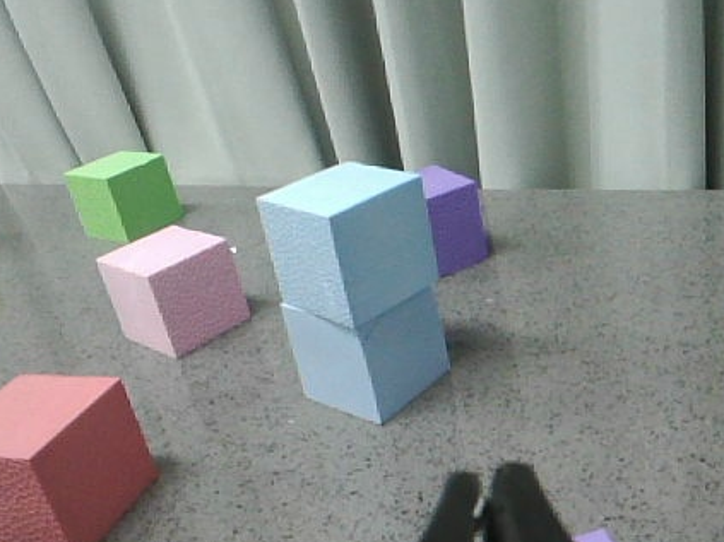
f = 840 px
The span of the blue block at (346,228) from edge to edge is 8cm.
